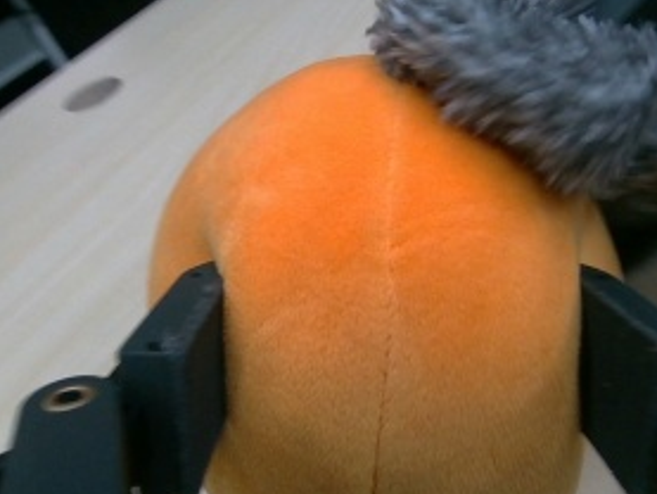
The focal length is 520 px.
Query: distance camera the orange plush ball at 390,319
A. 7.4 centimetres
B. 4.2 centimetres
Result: A
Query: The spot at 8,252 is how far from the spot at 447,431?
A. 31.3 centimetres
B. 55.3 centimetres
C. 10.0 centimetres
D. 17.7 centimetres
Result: A
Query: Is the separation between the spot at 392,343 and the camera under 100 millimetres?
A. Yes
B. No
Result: A
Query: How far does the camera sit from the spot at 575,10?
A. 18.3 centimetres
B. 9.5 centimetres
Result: B
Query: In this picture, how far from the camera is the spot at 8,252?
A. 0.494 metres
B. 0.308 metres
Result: B
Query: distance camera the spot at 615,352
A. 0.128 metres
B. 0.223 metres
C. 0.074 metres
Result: C
